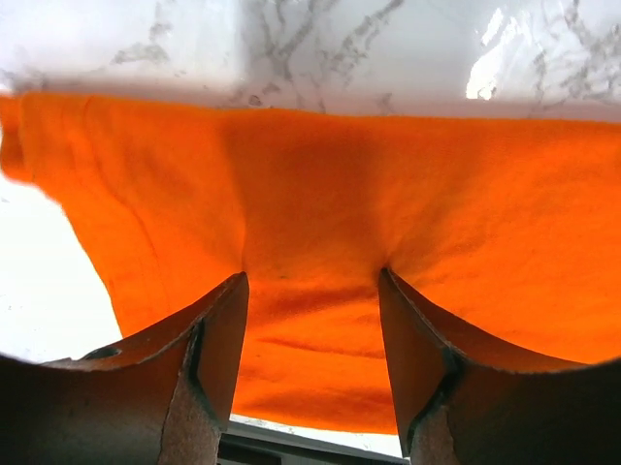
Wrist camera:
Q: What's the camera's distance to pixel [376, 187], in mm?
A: 122
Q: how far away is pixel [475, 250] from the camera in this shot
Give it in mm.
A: 130
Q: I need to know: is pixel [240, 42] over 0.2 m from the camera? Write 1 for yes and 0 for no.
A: 0
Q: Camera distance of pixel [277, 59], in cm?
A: 10.4
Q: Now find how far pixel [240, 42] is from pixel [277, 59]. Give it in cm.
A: 1.1
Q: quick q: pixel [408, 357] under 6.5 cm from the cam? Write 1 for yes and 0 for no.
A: 0
